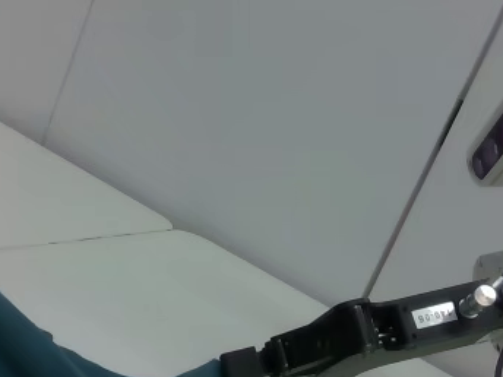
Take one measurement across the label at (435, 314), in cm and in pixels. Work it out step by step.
Real span ≈ 2.2 cm
Opposite edges: (413, 320), (454, 310)
Apparent span = √((454 − 413)² + (320 − 310)²) = 42 px
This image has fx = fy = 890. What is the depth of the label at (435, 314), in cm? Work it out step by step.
Depth = focal length × real span / apparent span = 890 × 2.2 / 42 = 46.6 cm
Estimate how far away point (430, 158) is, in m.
0.782
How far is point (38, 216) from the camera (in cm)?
72.4
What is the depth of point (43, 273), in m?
0.612
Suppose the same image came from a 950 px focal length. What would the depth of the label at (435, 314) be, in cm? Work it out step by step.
Depth = focal length × real span / apparent span = 950 × 2.2 / 42 = 49.8 cm
